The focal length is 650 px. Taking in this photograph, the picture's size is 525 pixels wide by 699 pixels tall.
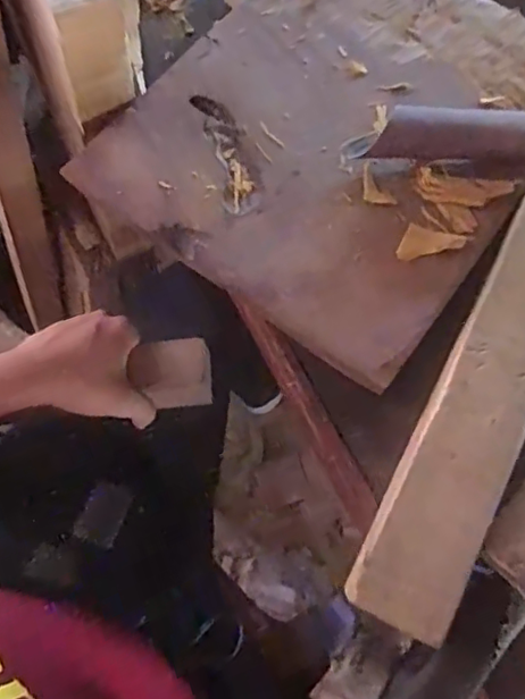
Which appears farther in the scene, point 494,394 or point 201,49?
point 201,49

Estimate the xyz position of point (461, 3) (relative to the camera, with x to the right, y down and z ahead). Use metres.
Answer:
(0.131, -0.229, 0.403)

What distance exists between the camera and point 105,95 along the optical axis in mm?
394

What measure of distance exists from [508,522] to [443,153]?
20.7 centimetres

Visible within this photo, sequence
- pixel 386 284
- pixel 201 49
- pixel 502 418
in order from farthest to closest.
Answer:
1. pixel 201 49
2. pixel 386 284
3. pixel 502 418

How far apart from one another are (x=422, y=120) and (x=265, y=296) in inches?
5.33

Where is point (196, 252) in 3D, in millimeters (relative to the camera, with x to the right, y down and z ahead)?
(-38, -59, 382)

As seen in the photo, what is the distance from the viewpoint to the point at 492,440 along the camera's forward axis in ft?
1.070

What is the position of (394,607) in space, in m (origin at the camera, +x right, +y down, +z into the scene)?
(0.062, 0.117, 0.310)

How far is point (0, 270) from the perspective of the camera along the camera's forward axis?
0.887 m

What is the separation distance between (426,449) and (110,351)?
27.9 cm

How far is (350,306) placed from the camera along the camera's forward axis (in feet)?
1.207

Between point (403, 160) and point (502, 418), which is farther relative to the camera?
point (403, 160)

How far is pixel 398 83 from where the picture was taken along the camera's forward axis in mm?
396

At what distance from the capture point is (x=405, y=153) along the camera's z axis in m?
0.371

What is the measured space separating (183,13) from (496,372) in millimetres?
328

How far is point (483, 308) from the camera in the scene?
341 millimetres

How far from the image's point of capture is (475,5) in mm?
402

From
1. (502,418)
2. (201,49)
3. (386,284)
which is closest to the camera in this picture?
(502,418)

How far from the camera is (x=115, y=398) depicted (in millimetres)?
511

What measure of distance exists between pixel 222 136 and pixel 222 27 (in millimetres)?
82

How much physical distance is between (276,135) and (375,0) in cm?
12.3

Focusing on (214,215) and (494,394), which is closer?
(494,394)
